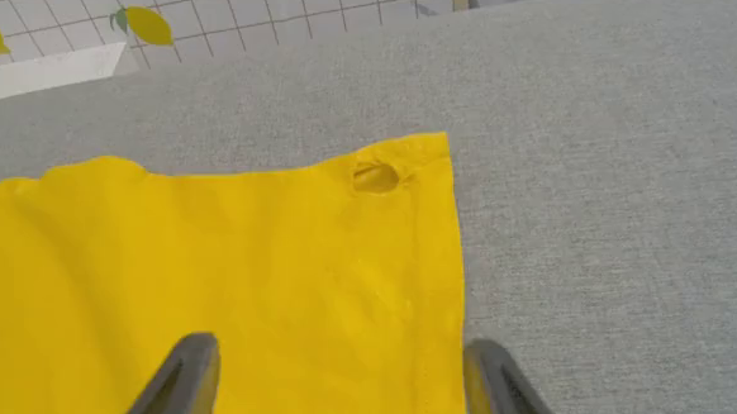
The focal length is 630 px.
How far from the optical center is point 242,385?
0.210 m

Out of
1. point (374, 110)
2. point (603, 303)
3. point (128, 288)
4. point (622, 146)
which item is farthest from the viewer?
point (374, 110)

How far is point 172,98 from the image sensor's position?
0.367m

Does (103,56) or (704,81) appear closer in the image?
(704,81)

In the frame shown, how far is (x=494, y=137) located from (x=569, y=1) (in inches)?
5.19

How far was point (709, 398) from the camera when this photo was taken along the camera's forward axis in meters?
0.191

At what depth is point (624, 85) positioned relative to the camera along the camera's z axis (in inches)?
12.02

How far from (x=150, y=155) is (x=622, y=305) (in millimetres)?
232

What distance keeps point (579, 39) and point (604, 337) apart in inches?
7.32

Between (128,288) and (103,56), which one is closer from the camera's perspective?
(128,288)

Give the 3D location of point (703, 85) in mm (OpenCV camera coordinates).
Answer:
(148, -52, 297)

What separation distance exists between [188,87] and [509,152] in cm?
19.6

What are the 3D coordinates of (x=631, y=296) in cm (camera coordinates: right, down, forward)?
(9.0, 3.1, 21.9)

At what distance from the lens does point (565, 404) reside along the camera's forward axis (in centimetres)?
19.3

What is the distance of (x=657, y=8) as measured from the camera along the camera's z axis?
14.00 inches

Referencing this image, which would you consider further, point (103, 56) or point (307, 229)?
point (103, 56)

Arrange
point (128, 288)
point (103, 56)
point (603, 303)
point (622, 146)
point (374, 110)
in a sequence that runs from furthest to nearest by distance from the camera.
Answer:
point (103, 56)
point (374, 110)
point (622, 146)
point (128, 288)
point (603, 303)

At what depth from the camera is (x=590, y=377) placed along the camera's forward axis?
0.651 feet

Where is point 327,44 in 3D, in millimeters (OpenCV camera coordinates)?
(-23, -93, 382)

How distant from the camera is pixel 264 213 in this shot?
0.871 ft

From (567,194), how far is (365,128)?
3.93 inches

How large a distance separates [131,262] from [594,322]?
0.573 ft

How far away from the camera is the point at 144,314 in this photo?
0.767 ft
